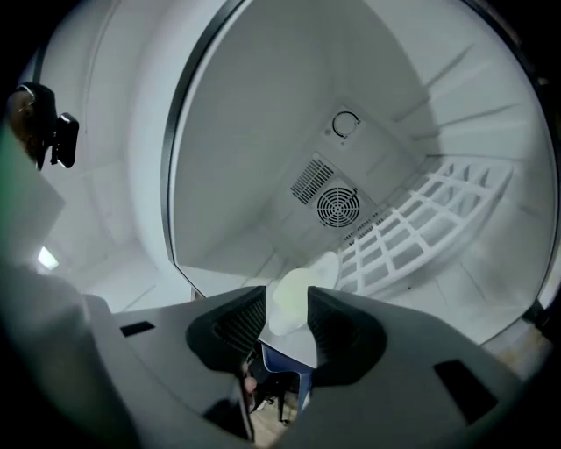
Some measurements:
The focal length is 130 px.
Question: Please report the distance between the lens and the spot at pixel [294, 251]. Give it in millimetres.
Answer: ~329 millimetres

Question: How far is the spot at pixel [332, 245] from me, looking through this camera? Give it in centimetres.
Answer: ~27.5 centimetres

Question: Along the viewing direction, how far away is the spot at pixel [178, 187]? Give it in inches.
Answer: ~3.7 inches

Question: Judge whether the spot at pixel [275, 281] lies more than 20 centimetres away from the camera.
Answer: Yes

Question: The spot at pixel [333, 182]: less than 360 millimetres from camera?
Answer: Yes

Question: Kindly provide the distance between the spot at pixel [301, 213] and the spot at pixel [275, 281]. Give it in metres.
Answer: ~0.153 metres

